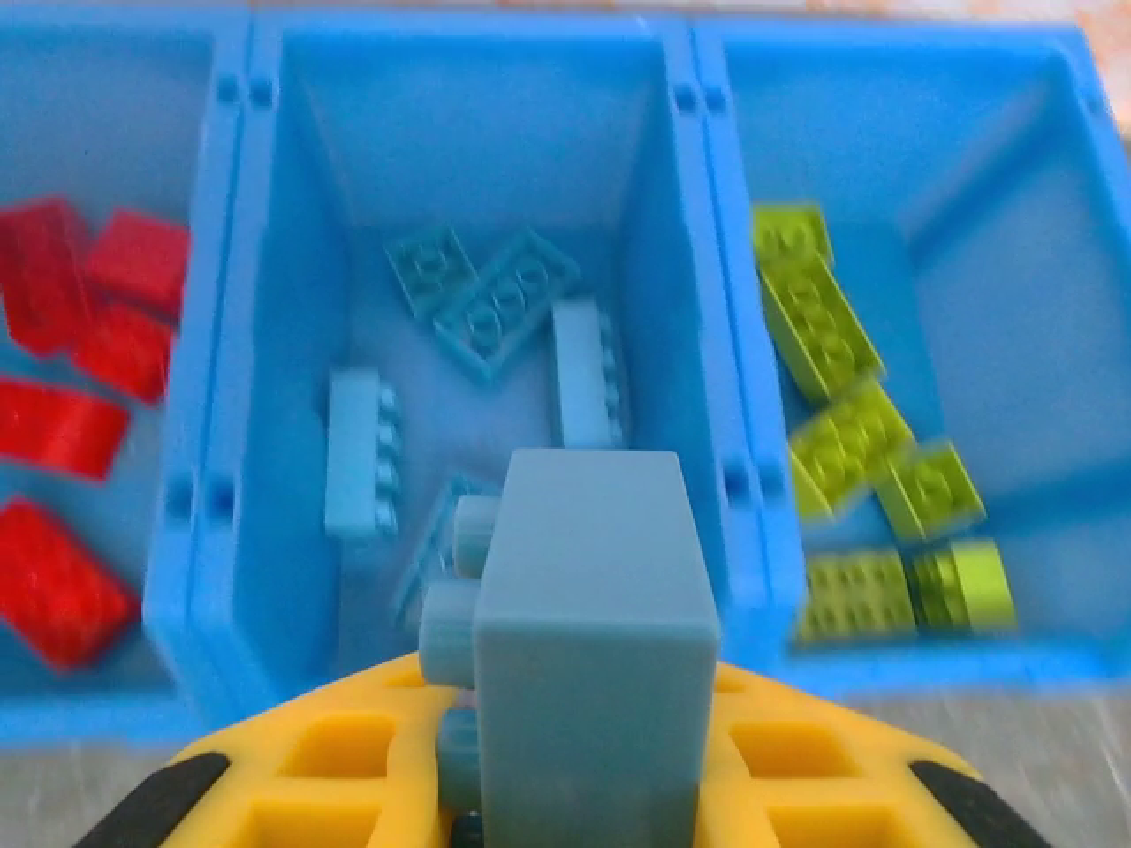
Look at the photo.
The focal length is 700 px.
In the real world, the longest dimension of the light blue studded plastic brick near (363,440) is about 2.6 inches.
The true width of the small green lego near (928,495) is 1.5 inches.
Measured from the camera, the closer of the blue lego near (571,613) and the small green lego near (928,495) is the blue lego.
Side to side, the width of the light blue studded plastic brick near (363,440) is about 1.1 inches.
